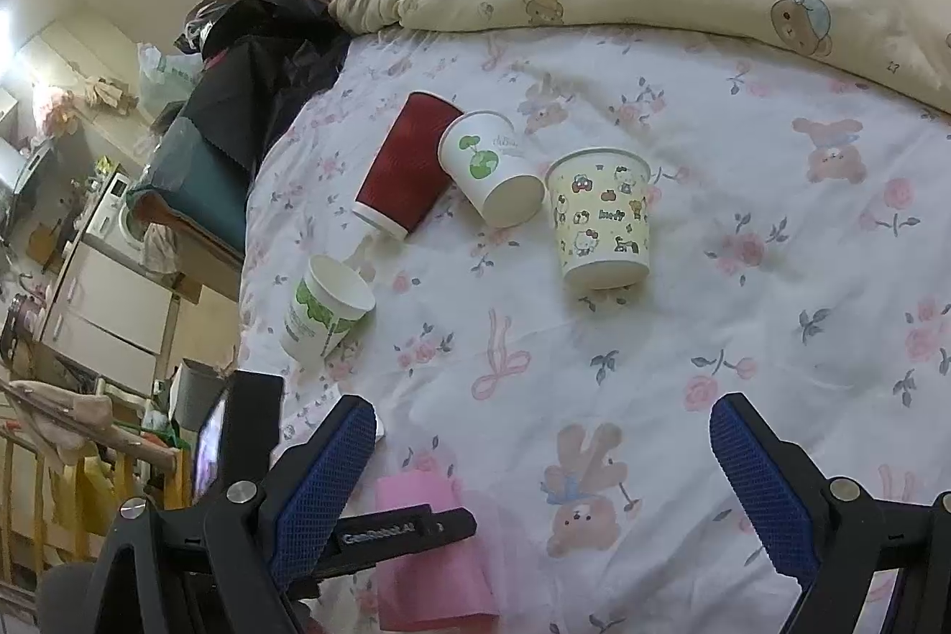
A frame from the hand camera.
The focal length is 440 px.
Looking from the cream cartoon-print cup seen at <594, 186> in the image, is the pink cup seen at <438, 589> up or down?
down
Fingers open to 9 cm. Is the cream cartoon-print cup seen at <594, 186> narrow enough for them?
yes
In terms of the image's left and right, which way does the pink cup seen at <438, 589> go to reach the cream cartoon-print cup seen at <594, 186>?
right
